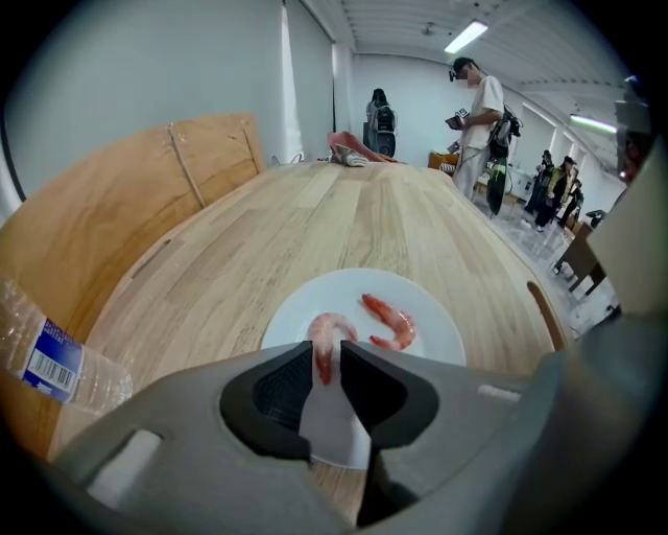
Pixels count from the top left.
- estimated depth of the plate @ (439, 328): 110 mm
- how much farther the spot at (287, 216) is than the orange-pink shrimp @ (391, 324): 152 mm
- distant one of the spot at (339, 124), the spot at (230, 281): the spot at (339, 124)
- depth of the spot at (432, 146): 2847 mm
- nearer the camera, the spot at (314, 252) or the spot at (459, 356): the spot at (459, 356)
- sensor-to-spot at (446, 276) distance: 156 mm
